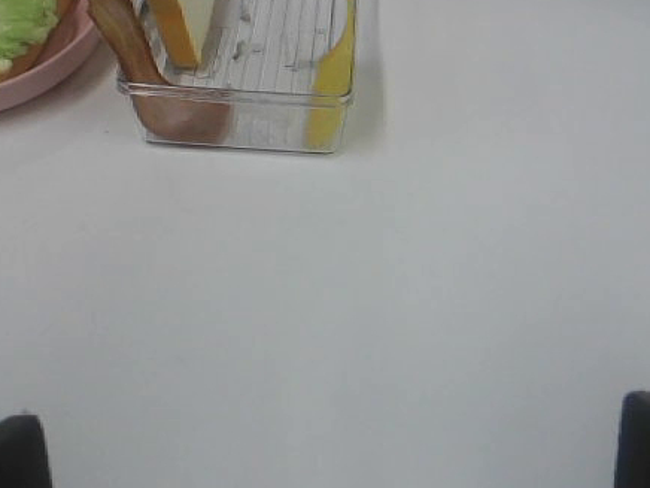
How do the point at (352, 178) and the point at (486, 370) compare, which is closer to the camera?
Answer:
The point at (486, 370), by the look of it.
How do the point at (538, 244) and the point at (565, 55) compare, which is closer to the camera?
Answer:
The point at (538, 244), by the look of it.
How do the point at (199, 72) and the point at (261, 306) compare, which is closer to the camera?
Answer:
The point at (261, 306), by the look of it.
Estimate depth: the point at (500, 14).
Answer:
I'd estimate 541 millimeters.
How far apart are the point at (500, 14) and the point at (486, 370) in real space, point to point?
Answer:
approx 290 millimeters
How far off is the point at (199, 72) from the point at (538, 244)?
Answer:
It comes to 244 millimeters.
